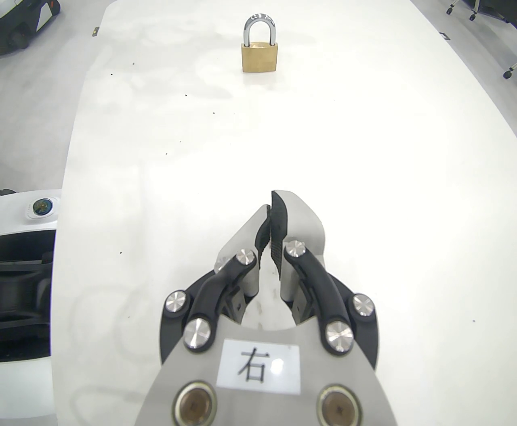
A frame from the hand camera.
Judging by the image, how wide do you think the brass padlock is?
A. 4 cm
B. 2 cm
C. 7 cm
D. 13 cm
A.
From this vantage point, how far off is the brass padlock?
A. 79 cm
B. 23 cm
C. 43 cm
B.
